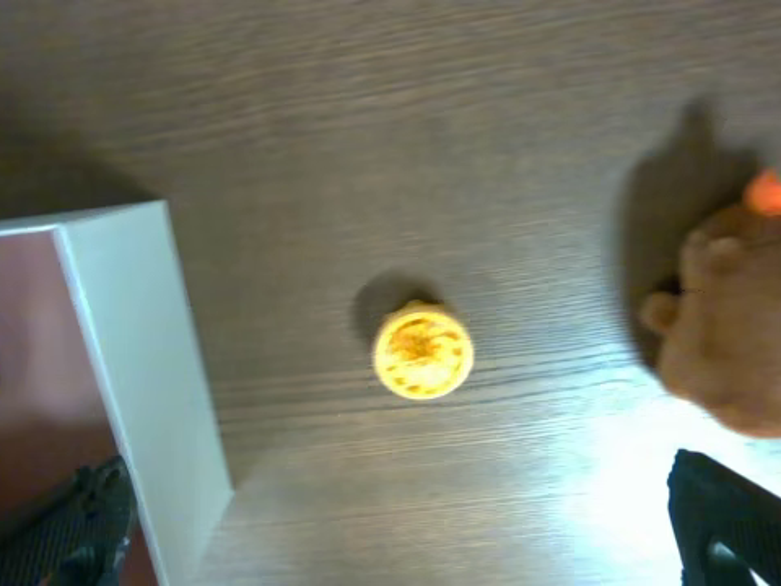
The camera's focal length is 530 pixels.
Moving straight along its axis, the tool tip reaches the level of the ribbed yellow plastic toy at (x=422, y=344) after 17.4 cm.
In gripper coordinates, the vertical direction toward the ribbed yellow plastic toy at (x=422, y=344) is down.
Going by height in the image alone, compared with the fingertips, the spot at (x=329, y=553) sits lower.
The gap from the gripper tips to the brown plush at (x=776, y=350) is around 21.5 cm.
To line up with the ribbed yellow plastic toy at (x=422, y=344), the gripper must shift right.
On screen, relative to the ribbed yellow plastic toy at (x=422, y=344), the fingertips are lower.
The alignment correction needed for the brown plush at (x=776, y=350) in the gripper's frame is 16.8 cm to the right and 4.7 cm down.
